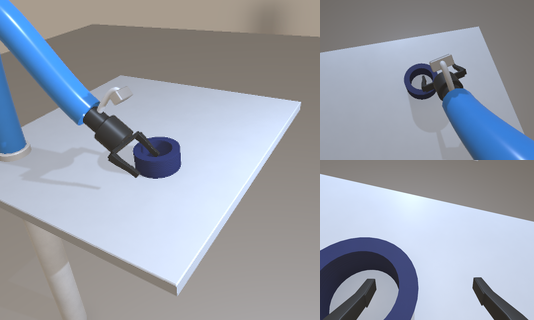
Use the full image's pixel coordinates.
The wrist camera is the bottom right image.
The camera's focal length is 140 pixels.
Input: From this vantage point, how far off is pixel (325, 209)? In meters, please.
Output: 0.236 meters
Input: Would you say pixel (438, 238) or pixel (412, 173) is farther from the camera?
Output: pixel (412, 173)
Input: What's the distance from my viewpoint to pixel (439, 161)? In meters, please.
Output: 2.111 meters
Input: I'm checking: pixel (367, 230) further than 0.29 meters from the camera? (yes/no)
Output: no
Input: Along the viewing direction, how far away is pixel (326, 255)? In meters, please.
Output: 0.139 meters
Input: Quick check: how far is pixel (504, 259) from pixel (325, 209)? In meters, please.
Output: 0.307 meters
Input: the depth at pixel (504, 259)? In meters, please.
Output: 0.229 meters
Input: Estimate the real-world distance between pixel (367, 230) and pixel (326, 255). In meters, please.
Output: 0.090 meters
